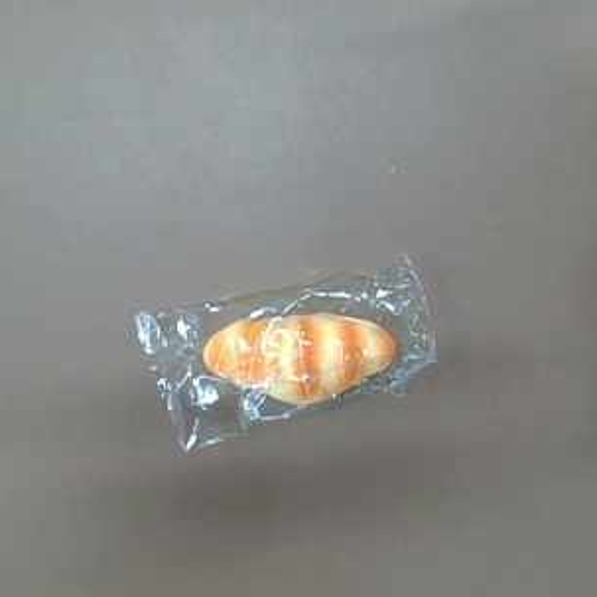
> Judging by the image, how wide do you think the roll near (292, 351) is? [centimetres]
6.1
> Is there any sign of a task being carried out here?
No action is visible, as the wrapped item is just lying on the surface with nothing touching it.
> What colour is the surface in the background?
The surface is a dull brownish grey.
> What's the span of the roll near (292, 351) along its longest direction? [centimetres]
12.7
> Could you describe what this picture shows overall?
A single item that looks like a small croissant or bread roll sits inside a crinkled, clear plastic wrapper. It rests on a plain, smooth surface with nothing else around it. The light catches the wrapper in several bright glints.
